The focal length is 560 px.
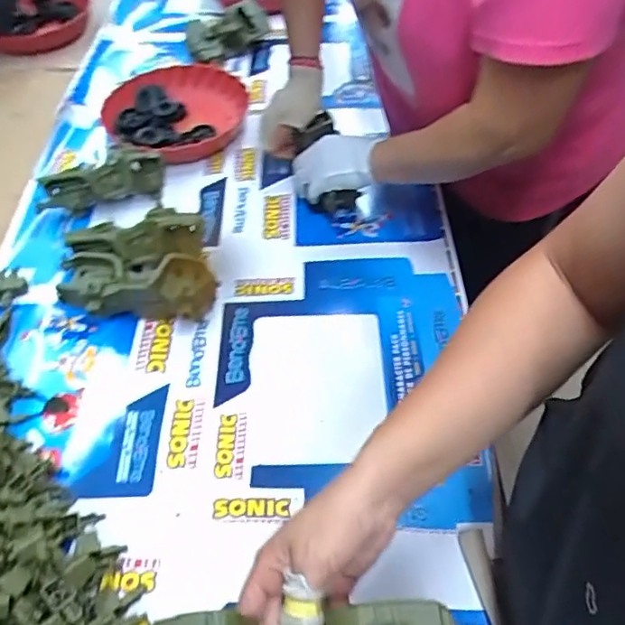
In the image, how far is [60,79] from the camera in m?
1.005

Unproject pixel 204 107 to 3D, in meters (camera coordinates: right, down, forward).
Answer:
(-0.185, -0.350, 0.963)

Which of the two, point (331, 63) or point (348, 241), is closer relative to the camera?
point (348, 241)

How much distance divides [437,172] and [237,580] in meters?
0.460

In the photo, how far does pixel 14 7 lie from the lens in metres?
1.110

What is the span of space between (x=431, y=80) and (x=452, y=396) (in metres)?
0.366

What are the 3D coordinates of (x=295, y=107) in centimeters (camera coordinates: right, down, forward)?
(-2.5, -30.5, 83.8)

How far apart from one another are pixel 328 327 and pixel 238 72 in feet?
1.868

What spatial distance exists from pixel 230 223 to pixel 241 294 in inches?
5.23

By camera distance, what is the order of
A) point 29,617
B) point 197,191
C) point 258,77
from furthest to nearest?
point 258,77 → point 197,191 → point 29,617

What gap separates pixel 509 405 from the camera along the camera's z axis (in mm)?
359

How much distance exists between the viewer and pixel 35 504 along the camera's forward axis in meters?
0.526

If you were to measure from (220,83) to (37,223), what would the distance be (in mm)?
382

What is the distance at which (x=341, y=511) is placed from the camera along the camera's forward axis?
33.4cm

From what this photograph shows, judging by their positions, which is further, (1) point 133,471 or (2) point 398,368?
(2) point 398,368

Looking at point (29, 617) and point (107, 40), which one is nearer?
point (29, 617)

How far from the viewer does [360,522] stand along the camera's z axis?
0.332 meters

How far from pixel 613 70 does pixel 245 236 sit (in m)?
0.486

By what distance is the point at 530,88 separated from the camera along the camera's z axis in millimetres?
481

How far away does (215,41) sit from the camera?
1023 mm

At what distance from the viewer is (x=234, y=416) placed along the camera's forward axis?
618 mm

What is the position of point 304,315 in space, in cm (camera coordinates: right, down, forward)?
(-1.0, 0.4, 69.6)

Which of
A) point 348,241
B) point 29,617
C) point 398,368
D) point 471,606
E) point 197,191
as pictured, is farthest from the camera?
point 197,191
